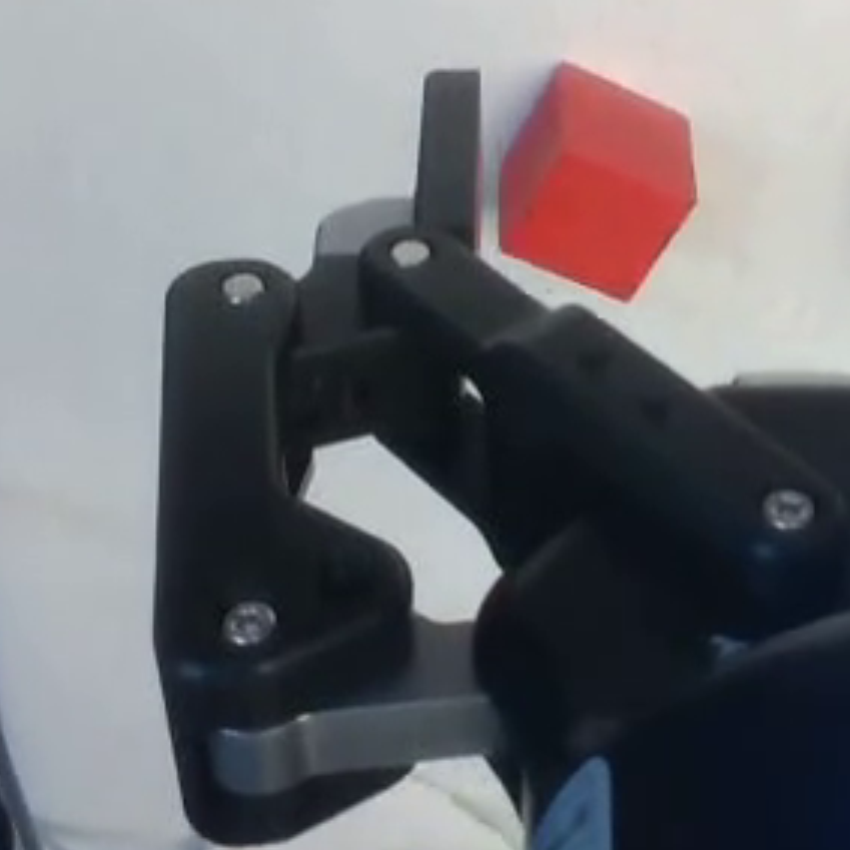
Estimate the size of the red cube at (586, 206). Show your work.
Physical span ≈ 6.8 cm
Edges: (556, 274), (637, 94)
Apparent span = sqrt((637 - 556)^2 + (274 - 94)^2) = 197 px
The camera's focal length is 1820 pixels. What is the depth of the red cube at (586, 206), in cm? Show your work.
Depth = focal length * physical span / apparent span = 1820 * 6.8 / 197 = 62.8 cm
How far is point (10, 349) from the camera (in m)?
0.694
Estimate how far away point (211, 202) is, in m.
0.650
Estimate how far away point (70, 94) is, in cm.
62.0
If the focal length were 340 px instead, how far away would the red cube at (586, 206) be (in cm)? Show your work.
Depth = focal length * physical span / apparent span = 340 * 6.8 / 197 = 11.7 cm
